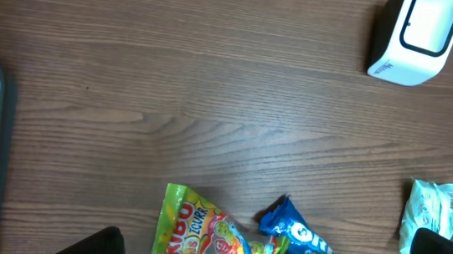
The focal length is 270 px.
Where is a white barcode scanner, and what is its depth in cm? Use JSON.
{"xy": [421, 19], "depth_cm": 34.8}
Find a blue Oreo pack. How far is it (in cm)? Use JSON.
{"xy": [283, 222], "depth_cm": 34.9}
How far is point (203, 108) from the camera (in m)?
0.368
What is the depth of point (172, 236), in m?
0.334
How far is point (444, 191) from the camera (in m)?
0.397
